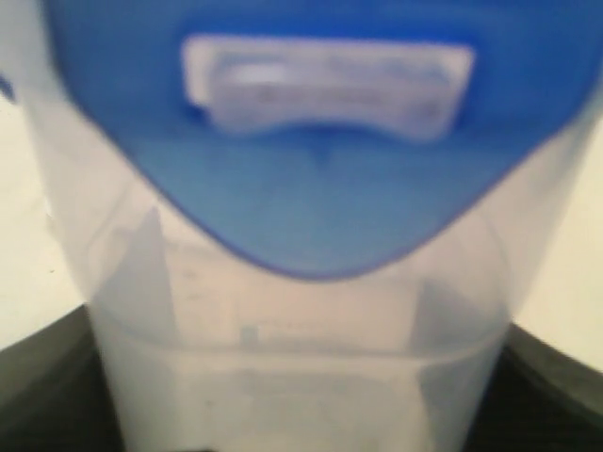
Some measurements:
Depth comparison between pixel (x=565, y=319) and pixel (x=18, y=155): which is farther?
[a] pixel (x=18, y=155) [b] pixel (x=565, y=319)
[a] pixel (x=18, y=155)
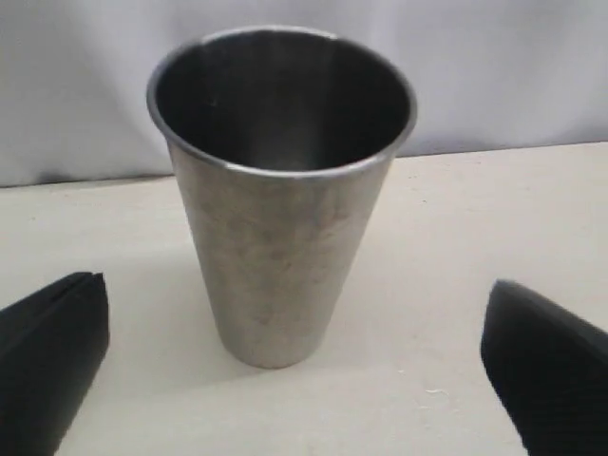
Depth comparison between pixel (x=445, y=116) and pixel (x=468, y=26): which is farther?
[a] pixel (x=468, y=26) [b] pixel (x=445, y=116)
[b] pixel (x=445, y=116)
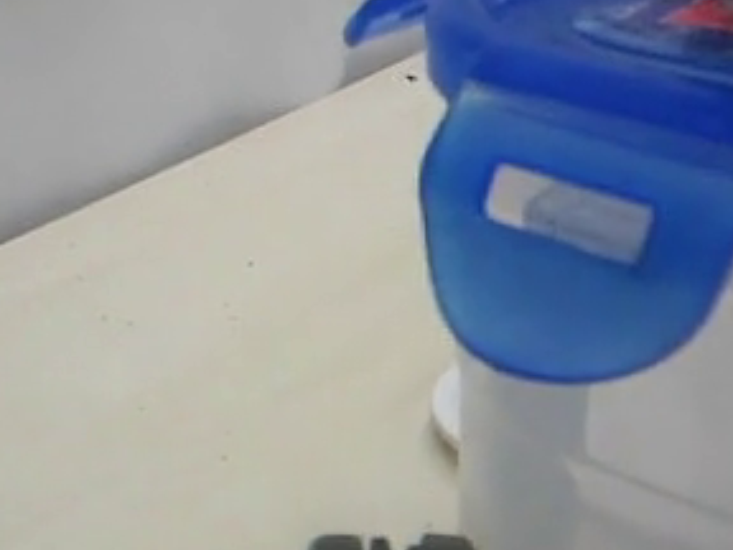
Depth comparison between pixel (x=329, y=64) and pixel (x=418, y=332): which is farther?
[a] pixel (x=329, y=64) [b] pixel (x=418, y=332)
[a] pixel (x=329, y=64)
